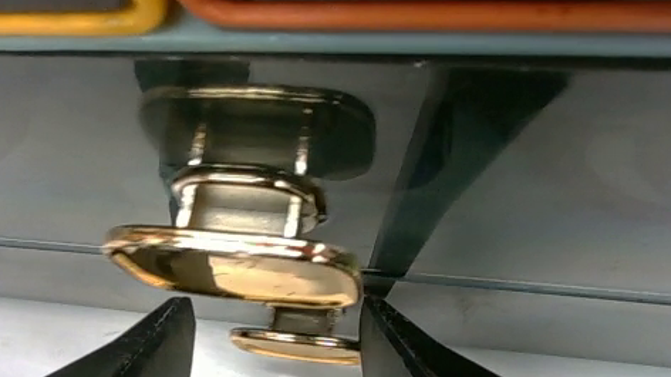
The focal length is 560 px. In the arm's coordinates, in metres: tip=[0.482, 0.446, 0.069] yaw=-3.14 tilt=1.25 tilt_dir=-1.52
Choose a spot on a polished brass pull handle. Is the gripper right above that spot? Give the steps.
Polished brass pull handle: pixel (233, 266)
Where the gripper would land: (273, 310)
Error right in the picture ~ 0.004 m
Error up in the picture ~ -0.009 m (measured parallel to the ground, though from here the point appears above the landing spot)
Picture right, in the arm's axes = (cos(yaw), sin(yaw)) = (cos(-3.14), sin(-3.14)) = (-1.000, -0.002)
Picture up, in the arm's axes = (-sin(yaw), cos(yaw)) = (0.002, -1.000)
Move = error right * picture right + error up * picture up = 0.004 * (-1.000, -0.002) + (-0.009) * (0.002, -1.000) = (-0.004, 0.009) m
Target = tip + move = (0.482, 0.446) + (-0.004, 0.009) = (0.478, 0.455) m
Distance to move = sqrt((-0.004)**2 + 0.009**2) = 0.010 m
Lined up (within 0.02 m)? 0.010 < 0.02, so yes
